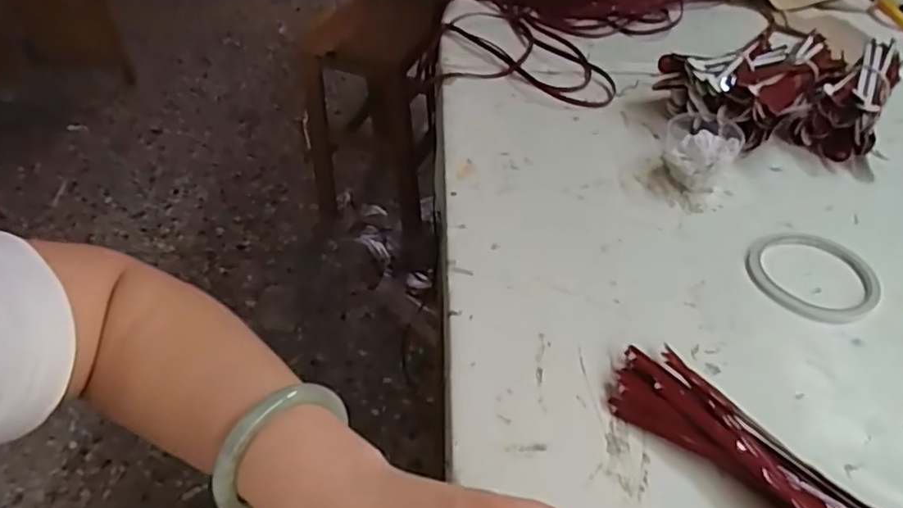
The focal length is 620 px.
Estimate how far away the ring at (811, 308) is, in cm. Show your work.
Opposite edges: (751, 243), (876, 306)
Physical size ~ 10.7 cm
Size in pixels = sqrt((876 - 751)**2 + (306 - 243)**2) = 140 px
Distance from the camera = focal length * physical size / size in pixels = 620 * 10.7 / 140 = 47.4 cm
